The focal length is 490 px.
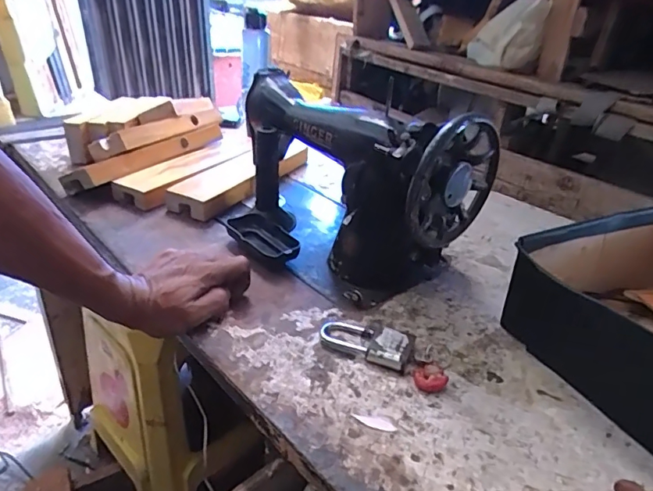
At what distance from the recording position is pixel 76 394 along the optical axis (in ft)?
3.73

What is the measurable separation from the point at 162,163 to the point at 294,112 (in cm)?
25.7

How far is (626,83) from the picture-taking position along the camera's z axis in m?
0.86

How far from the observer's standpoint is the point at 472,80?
0.98m

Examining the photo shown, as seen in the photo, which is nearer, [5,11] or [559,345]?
[559,345]

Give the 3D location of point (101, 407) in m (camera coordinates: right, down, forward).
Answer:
(-0.484, 0.349, 1.055)

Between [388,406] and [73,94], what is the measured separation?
6.710 feet

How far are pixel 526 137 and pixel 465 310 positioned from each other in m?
0.62

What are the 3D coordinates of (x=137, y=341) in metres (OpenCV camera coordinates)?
(-0.311, 0.157, 0.804)

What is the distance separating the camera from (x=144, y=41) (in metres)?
2.27

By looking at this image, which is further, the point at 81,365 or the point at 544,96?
the point at 81,365

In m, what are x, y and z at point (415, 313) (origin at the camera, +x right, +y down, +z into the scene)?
(0.095, 0.073, 0.527)

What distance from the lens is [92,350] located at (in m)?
0.98

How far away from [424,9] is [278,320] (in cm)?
91.6

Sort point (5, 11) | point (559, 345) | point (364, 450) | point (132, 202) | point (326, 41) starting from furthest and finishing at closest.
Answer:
1. point (5, 11)
2. point (326, 41)
3. point (132, 202)
4. point (559, 345)
5. point (364, 450)

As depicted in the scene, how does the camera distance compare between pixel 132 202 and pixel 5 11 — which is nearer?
pixel 132 202

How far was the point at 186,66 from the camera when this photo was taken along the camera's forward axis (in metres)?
2.40

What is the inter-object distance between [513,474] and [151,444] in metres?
0.74

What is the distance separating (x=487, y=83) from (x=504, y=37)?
0.09 metres

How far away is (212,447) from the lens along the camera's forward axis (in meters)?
0.92

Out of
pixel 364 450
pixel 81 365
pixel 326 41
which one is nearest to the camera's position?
pixel 364 450

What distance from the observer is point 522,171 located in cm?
94.9

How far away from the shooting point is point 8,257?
0.38 meters
